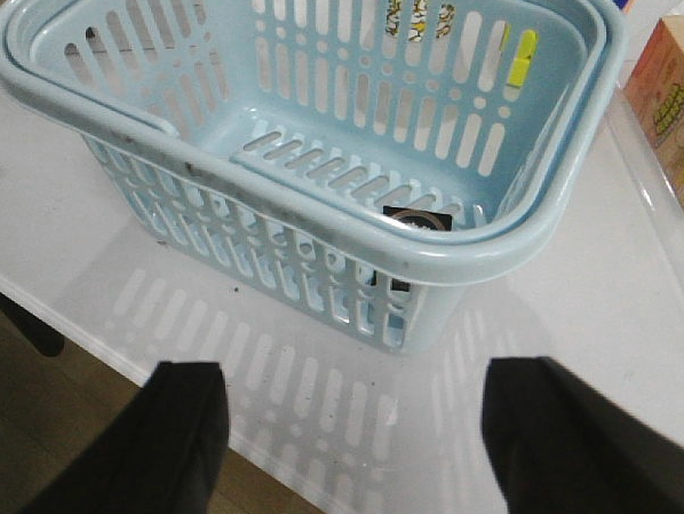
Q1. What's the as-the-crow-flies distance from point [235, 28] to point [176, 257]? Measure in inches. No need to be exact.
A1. 8 inches.

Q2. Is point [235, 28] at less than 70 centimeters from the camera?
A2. Yes.

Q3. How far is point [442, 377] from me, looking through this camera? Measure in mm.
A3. 395 millimeters.

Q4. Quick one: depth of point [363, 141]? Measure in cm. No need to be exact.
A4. 49 centimeters.

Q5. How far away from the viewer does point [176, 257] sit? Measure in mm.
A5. 446 millimeters.

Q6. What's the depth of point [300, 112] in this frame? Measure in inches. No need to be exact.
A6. 20 inches.

